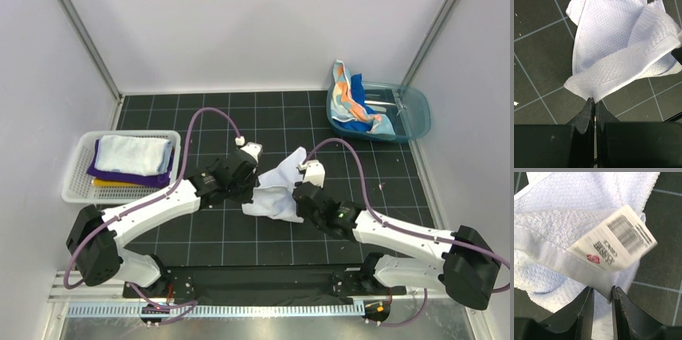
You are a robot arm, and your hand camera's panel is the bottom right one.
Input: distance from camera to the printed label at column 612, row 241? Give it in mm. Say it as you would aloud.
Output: one hundred thirteen millimetres
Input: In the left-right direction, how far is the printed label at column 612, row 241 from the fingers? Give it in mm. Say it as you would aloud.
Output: right by seven millimetres
